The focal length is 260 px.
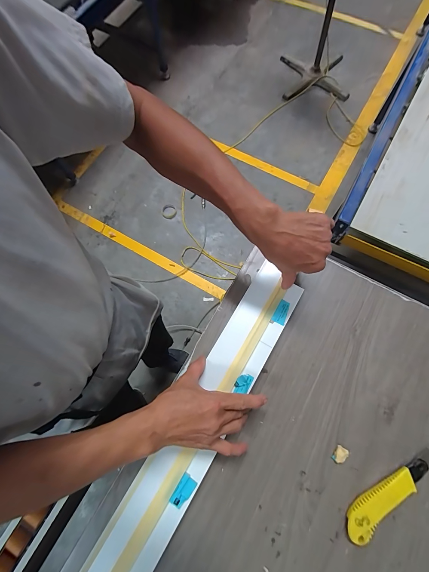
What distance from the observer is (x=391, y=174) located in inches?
35.01

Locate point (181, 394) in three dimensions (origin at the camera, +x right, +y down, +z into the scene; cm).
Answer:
(-4.2, 14.2, 33.5)

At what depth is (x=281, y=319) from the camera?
42.6cm

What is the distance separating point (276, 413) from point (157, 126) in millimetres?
432

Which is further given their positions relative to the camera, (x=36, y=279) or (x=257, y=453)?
(x=257, y=453)

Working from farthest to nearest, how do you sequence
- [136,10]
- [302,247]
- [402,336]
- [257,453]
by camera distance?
[136,10] → [402,336] → [257,453] → [302,247]

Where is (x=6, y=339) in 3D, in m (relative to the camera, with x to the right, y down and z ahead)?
(-0.184, 0.048, 0.233)

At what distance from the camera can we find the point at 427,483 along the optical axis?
357mm

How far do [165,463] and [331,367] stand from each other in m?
0.29

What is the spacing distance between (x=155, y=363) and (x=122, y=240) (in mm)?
750

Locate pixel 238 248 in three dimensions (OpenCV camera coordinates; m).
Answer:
(0.143, -0.214, 1.517)

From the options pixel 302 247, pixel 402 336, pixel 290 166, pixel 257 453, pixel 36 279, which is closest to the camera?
pixel 36 279

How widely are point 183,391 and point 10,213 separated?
263 millimetres

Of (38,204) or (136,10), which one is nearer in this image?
(38,204)

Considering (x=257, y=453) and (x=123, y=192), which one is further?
(x=123, y=192)

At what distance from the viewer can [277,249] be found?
1.110 feet

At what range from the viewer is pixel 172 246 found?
1.52 metres

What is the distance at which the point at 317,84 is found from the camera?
1.87 meters

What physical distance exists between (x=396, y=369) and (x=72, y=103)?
549mm

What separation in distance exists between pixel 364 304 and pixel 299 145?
63.58 inches

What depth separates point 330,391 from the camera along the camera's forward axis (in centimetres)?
40.2

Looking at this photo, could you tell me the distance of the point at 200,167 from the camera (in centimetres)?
33.3

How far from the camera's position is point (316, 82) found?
1883 mm
